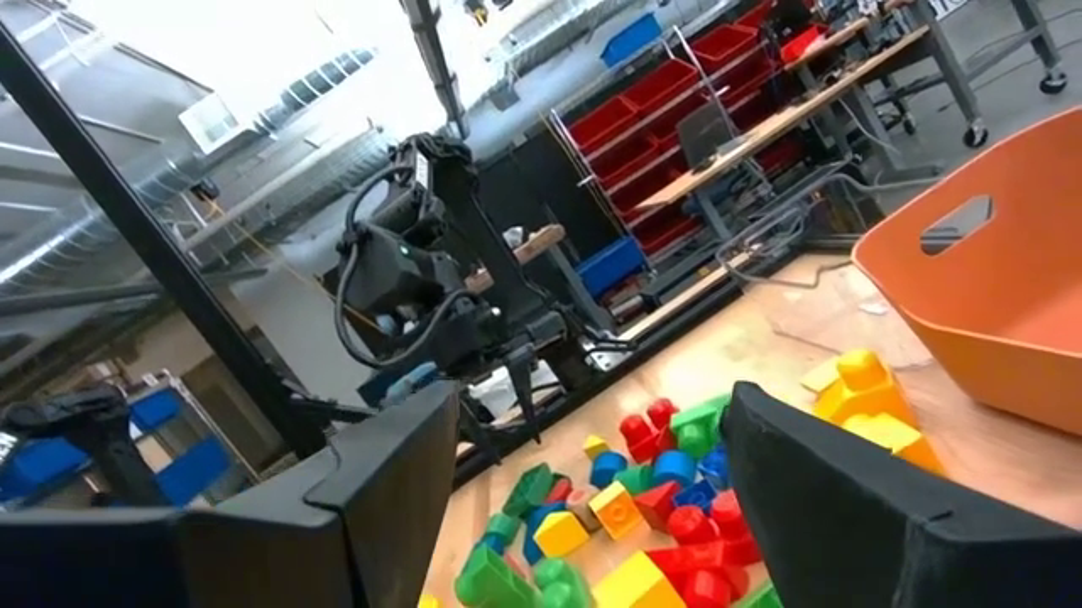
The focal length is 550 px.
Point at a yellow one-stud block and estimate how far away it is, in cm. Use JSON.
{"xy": [562, 534], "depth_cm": 47.2}
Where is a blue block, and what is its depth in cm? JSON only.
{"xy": [673, 466], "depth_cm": 45.9}
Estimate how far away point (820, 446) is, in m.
0.077
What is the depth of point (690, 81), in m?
3.732
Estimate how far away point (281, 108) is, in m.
3.516
